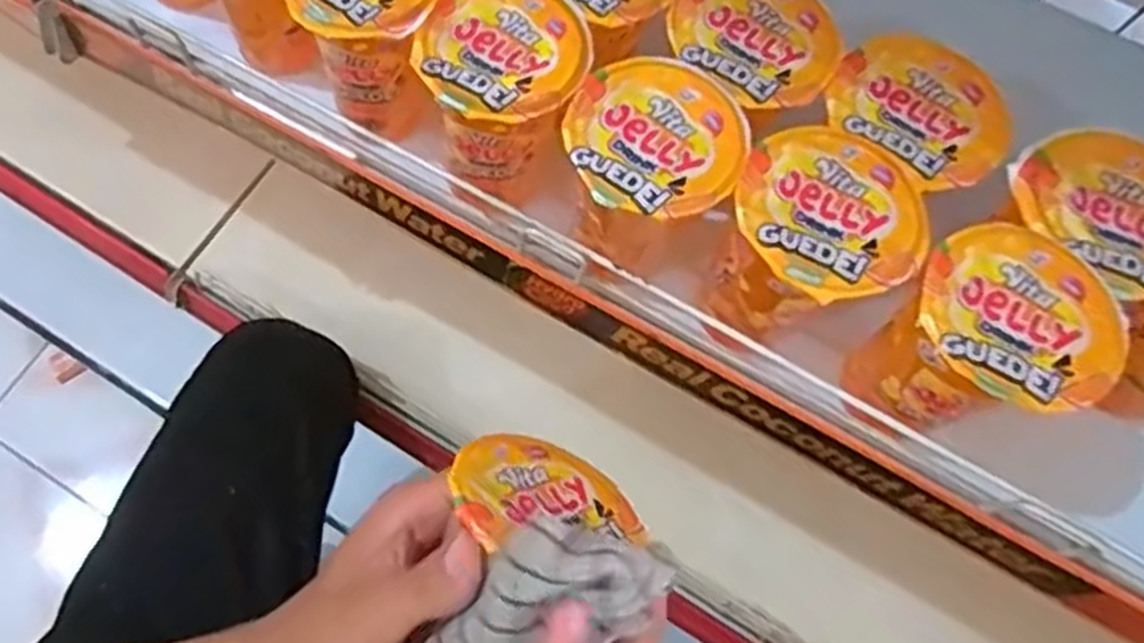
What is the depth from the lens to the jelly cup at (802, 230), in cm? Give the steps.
Opposite edges: (713, 265), (922, 263)
True span across the line of sight ~ 9.0 cm
Span in pixels = sqrt((922 - 713)**2 + (265 - 263)**2) = 209 px
Focal length ~ 860 px
Distance from the camera = focal length * true span / span in pixels = 860 * 9.0 / 209 = 37.0 cm
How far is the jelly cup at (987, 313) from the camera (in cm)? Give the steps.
Opposite edges: (844, 362), (1126, 361)
True span across the line of sight ~ 11.5 cm
Span in pixels = sqrt((1126 - 844)**2 + (362 - 361)**2) = 282 px
Distance from the camera = focal length * true span / span in pixels = 860 * 11.5 / 282 = 35.1 cm
